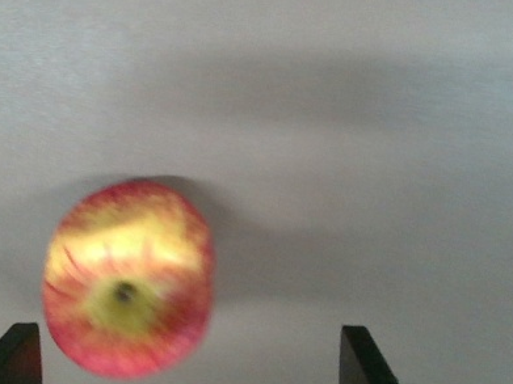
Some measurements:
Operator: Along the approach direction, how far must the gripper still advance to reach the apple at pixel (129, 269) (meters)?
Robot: about 0.018 m
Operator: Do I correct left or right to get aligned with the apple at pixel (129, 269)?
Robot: left
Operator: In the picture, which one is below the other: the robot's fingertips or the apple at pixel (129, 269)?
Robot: the robot's fingertips
